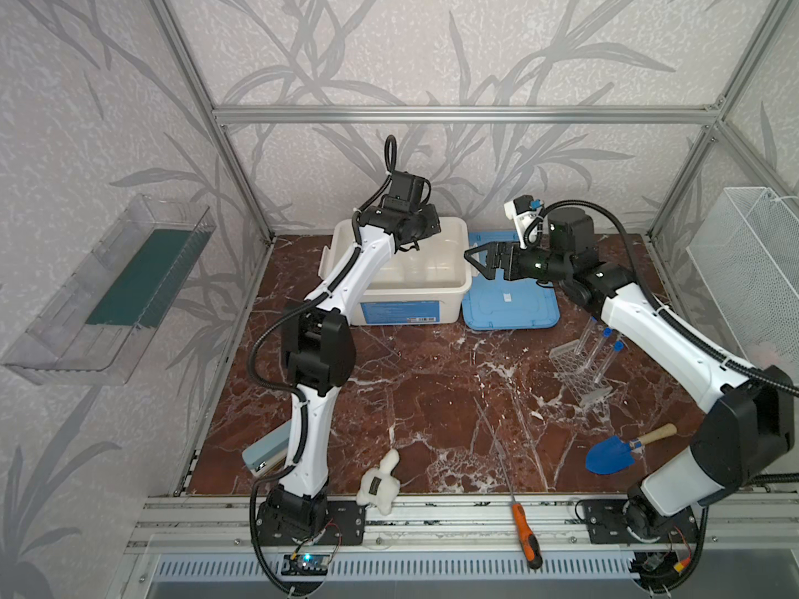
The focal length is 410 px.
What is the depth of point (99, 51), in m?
0.678
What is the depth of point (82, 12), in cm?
64.6
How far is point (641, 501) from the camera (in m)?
0.666
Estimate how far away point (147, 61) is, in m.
0.786
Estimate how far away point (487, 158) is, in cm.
109.0
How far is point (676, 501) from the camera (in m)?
0.595
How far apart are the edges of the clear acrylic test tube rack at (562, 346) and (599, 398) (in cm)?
13.7
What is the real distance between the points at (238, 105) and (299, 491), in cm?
84.0
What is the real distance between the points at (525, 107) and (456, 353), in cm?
61.4
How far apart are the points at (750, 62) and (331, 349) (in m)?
1.020
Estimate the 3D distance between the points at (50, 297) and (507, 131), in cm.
94.4
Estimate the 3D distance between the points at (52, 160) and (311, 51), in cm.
50.7
